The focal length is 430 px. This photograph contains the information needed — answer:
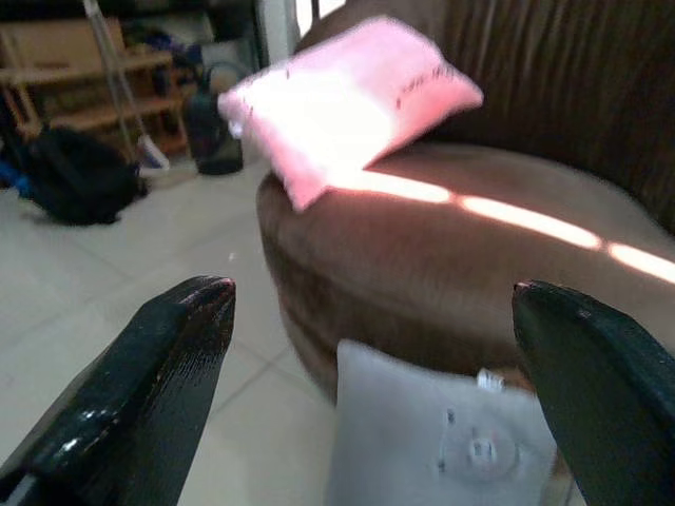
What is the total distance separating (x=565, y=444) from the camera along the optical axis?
8.5 cm

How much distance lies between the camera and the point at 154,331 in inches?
2.78

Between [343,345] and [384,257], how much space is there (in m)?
0.14

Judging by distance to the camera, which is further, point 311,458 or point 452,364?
point 311,458

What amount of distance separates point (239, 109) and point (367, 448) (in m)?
0.53

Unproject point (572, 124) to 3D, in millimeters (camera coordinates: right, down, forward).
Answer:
(426, -234, 794)

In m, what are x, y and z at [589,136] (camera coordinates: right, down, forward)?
(0.451, -0.210, 0.783)

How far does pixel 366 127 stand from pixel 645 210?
1.507 feet

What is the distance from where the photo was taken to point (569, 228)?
56.8 cm

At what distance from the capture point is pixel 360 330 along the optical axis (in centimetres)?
58.9

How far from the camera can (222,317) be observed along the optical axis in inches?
3.68

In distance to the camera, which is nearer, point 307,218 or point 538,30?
point 307,218

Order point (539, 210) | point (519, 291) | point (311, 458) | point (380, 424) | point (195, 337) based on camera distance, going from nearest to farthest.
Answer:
point (195, 337), point (519, 291), point (380, 424), point (539, 210), point (311, 458)

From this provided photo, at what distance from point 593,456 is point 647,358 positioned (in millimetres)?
22

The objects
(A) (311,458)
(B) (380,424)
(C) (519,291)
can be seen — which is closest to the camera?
(C) (519,291)

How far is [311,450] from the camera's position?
2.483 feet

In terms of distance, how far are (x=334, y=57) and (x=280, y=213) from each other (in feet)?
0.92

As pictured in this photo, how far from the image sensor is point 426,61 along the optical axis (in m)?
0.73

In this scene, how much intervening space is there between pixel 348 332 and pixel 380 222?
16.0 centimetres

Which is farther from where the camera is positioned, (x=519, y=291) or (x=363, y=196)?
(x=363, y=196)

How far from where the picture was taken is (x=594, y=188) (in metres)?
0.74

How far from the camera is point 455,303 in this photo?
0.50 meters

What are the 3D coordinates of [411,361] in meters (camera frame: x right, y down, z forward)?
(0.091, 0.140, 0.554)
